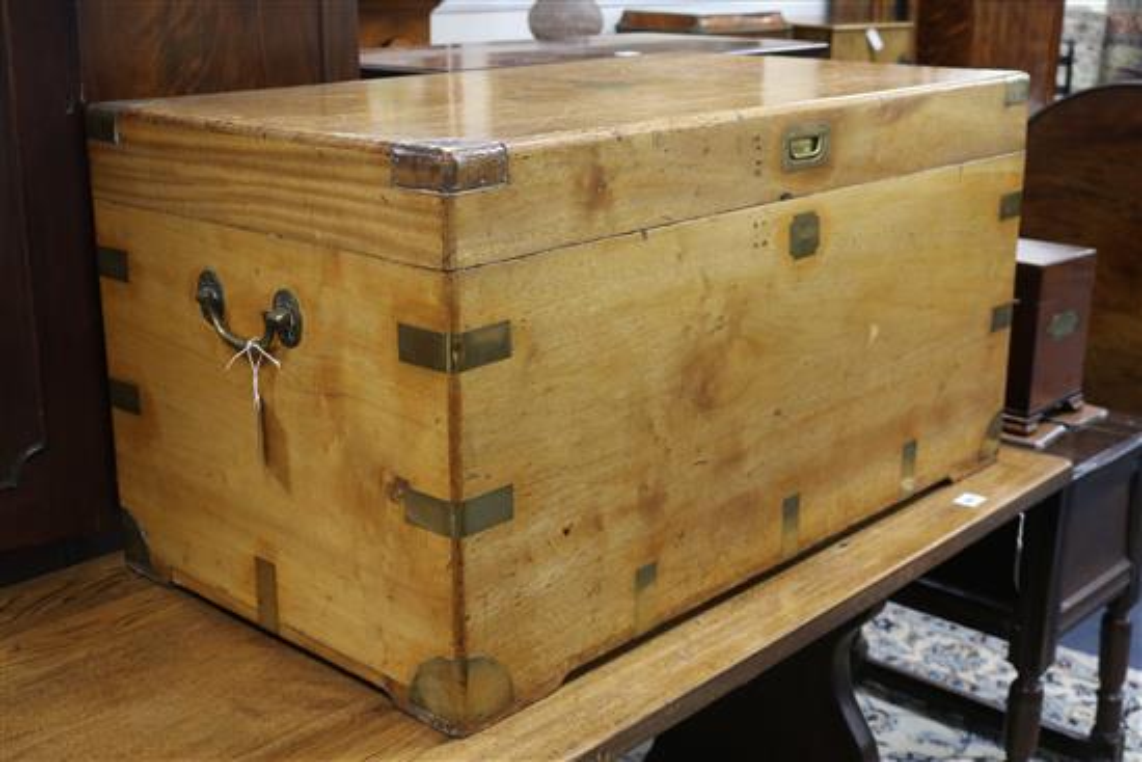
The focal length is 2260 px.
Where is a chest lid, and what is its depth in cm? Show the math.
Pixel: (538, 148)
Edges: (98, 181), (1020, 115)
Size in the image = √((1020 − 98)² + (181 − 115)²) = 924 px
Actual size ≈ 92.3 cm
Depth = focal length × actual size ÷ size in the image = 2260 × 92.3 ÷ 924 = 225.8 cm
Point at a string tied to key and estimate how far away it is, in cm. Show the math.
Pixel: (254, 366)
Edges: (252, 339), (258, 410)
Size in the image = √((258 − 252)² + (410 − 339)²) = 71 px
Actual size ≈ 7.0 cm
Depth = focal length × actual size ÷ size in the image = 2260 × 7.0 ÷ 71 = 222.8 cm
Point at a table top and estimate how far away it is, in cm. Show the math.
Pixel: (569, 50)
Edges: (362, 59), (827, 46)
Size in the image = √((827 − 362)² + (59 − 46)²) = 465 px
Actual size ≈ 74.1 cm
Depth = focal length × actual size ÷ size in the image = 2260 × 74.1 ÷ 465 = 360.1 cm
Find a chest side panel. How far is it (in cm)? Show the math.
Pixel: (725, 399)
Edges: (464, 561), (1016, 221)
Size in the image = √((1016 − 464)² + (561 − 221)²) = 648 px
Actual size ≈ 68.4 cm
Depth = focal length × actual size ÷ size in the image = 2260 × 68.4 ÷ 648 = 238.6 cm
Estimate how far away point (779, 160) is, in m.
2.380
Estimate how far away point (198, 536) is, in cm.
240.7
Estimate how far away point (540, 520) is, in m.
2.191
